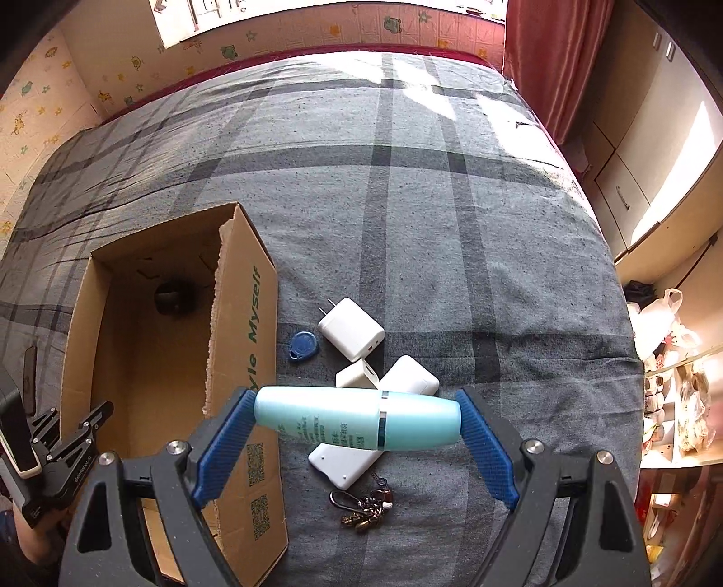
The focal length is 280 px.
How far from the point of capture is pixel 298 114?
1.435 feet

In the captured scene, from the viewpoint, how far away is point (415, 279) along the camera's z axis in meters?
0.29

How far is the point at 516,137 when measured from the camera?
0.38m

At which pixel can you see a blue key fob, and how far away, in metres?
(302, 344), 0.263 metres

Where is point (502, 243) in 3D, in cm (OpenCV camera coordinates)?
(17.9, -8.6, 30.1)

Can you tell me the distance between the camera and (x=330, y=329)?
0.25 m

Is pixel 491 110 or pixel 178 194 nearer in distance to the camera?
pixel 178 194

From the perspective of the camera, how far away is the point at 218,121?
459mm

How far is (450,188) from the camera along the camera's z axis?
1.110ft

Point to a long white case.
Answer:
(343, 463)

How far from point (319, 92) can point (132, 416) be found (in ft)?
2.22

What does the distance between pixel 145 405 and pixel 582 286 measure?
552mm

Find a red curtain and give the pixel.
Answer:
(546,59)

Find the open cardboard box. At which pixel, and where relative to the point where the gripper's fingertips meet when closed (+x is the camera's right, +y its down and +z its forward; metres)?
[244,316], offset (-0.085, -0.034, 0.066)

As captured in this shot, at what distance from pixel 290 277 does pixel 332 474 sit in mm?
205

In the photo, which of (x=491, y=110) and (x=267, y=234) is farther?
(x=491, y=110)

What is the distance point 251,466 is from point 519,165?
0.53 metres

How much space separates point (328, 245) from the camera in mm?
308

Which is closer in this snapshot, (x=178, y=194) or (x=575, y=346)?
(x=575, y=346)

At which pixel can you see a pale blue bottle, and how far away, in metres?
(357, 420), 0.101 metres

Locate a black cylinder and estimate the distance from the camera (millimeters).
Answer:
[174,298], 261 millimeters

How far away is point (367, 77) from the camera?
0.48 m

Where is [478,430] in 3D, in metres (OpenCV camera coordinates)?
(0.043, 0.042, 0.086)
